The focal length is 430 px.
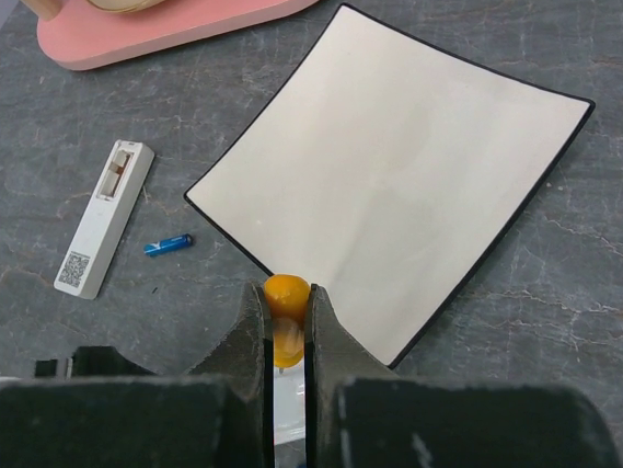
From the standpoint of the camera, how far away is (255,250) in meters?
0.321

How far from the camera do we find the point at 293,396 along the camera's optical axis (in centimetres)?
28.9

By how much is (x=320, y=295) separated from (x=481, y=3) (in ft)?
1.060

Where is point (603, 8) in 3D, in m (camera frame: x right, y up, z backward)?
(0.211, 0.163, -0.318)

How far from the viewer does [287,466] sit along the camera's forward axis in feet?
0.910

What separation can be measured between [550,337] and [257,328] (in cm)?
22.0

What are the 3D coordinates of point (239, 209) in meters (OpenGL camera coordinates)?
(-0.057, 0.019, -0.335)

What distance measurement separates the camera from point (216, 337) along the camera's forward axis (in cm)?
32.4

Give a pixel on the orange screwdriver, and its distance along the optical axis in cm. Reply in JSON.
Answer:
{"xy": [287, 293], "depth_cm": 13.2}

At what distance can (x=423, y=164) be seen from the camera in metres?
0.310

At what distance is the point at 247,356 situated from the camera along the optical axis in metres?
0.090

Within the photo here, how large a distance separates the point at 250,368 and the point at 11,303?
0.426 m

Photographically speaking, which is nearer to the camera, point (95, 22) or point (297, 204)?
point (297, 204)

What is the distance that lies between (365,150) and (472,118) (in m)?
0.079

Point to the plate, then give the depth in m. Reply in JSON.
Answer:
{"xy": [408, 166], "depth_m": 0.313}

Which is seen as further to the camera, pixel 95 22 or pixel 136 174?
pixel 95 22

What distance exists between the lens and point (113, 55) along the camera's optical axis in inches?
17.39

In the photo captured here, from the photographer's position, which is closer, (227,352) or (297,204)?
(227,352)

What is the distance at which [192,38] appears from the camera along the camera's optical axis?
420 mm
